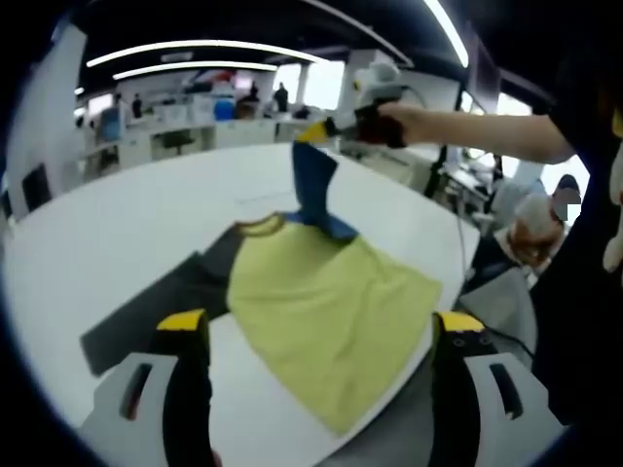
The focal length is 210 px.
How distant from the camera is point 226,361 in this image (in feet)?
0.716

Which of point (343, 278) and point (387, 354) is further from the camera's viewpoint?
point (343, 278)

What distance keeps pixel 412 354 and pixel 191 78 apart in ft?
24.121

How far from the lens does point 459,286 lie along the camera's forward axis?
1.349 ft

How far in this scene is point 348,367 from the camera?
242 mm

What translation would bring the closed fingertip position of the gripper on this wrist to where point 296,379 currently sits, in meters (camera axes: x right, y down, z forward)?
(-0.027, 0.149, 0.092)

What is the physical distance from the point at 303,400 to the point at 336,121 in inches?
15.23

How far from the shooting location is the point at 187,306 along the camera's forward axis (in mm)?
267

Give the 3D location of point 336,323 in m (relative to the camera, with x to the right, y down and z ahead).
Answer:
(0.027, 0.151, 0.302)

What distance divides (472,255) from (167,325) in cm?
73.3

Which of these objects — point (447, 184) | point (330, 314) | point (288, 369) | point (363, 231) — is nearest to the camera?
point (288, 369)

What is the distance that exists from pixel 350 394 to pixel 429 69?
581.2 centimetres

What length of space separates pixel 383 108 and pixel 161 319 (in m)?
0.473

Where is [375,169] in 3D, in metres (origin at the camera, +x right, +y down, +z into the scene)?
(1.072, -1.114, 3.758)

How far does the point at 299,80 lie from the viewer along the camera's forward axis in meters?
5.375

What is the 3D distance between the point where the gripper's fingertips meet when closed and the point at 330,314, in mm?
212

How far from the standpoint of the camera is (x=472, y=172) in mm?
1316

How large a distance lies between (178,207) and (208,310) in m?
0.356

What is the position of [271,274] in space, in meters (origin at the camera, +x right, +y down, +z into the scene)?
(-0.087, 0.085, 0.363)

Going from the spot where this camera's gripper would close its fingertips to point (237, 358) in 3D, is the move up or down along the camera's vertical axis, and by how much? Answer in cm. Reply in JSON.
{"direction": "down", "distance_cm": 12.9}

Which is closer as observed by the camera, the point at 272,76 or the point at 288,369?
the point at 288,369

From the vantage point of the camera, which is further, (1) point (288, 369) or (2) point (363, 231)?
(2) point (363, 231)

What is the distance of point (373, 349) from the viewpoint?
27.0cm

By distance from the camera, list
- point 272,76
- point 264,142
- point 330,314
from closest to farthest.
point 330,314, point 264,142, point 272,76

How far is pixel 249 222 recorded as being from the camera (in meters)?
0.480

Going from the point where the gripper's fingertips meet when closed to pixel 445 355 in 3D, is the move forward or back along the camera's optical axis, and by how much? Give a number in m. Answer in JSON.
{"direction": "back", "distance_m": 0.058}

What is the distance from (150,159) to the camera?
1587 millimetres
